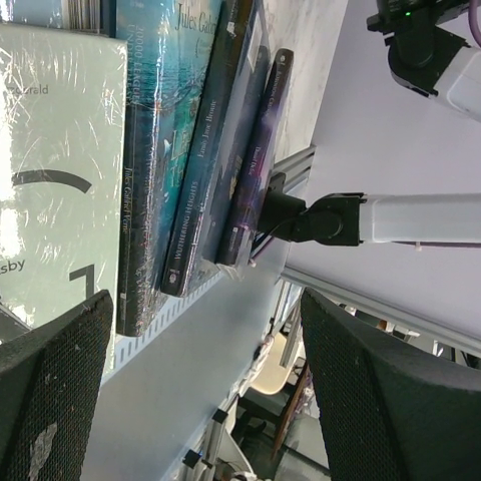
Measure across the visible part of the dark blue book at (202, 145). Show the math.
Physical size: about 1.8 cm
Opposite edges: (192, 143), (218, 149)
Size in pixels = sqrt((218 - 192)^2 + (149 - 143)^2) = 27 px
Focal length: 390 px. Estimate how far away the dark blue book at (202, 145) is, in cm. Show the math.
Depth = focal length * physical size / size in pixels = 390 * 1.8 / 27 = 26.0 cm
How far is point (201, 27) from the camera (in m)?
0.231
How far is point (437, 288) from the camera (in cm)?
77.9
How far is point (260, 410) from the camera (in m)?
3.866
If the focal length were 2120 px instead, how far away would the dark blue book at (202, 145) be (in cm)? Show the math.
Depth = focal length * physical size / size in pixels = 2120 * 1.8 / 27 = 141.3 cm
